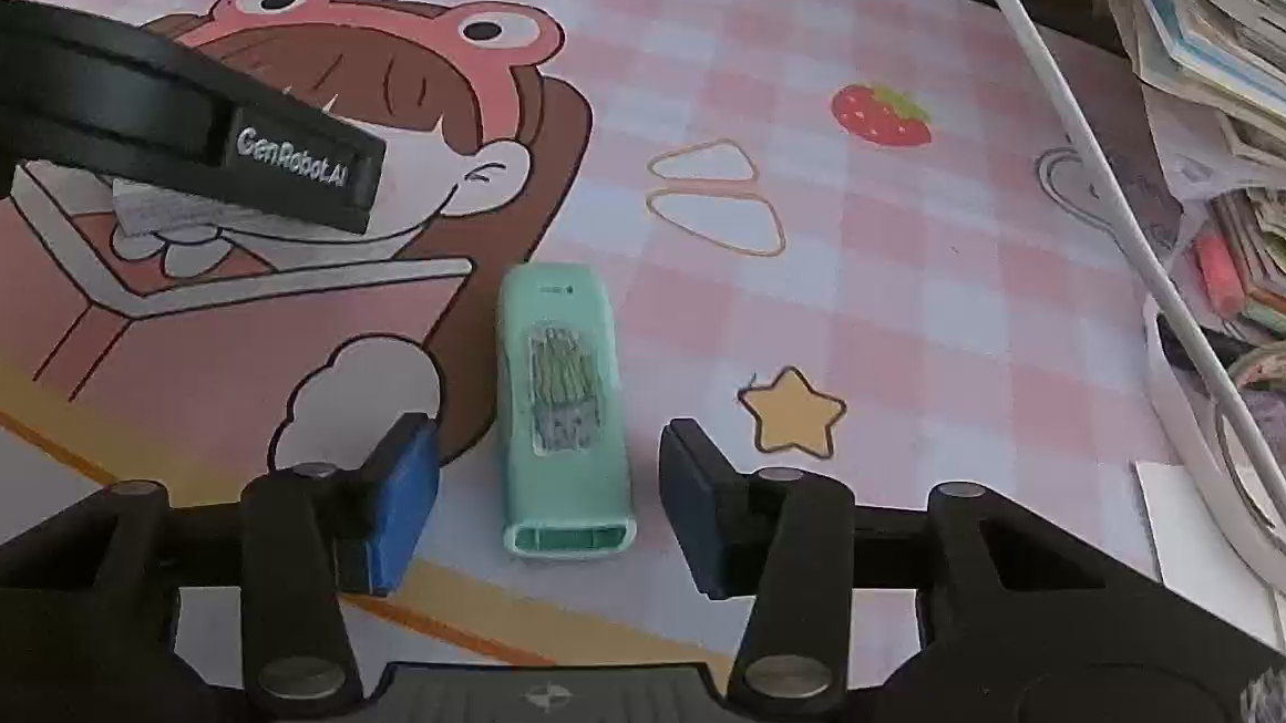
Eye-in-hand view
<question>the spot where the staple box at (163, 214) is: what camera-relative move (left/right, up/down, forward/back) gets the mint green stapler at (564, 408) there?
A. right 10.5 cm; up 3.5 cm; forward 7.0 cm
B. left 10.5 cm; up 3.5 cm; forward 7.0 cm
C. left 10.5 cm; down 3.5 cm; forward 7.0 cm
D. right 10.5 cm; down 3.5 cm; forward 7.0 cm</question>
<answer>B. left 10.5 cm; up 3.5 cm; forward 7.0 cm</answer>
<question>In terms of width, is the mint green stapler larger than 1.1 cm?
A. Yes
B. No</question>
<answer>A. Yes</answer>
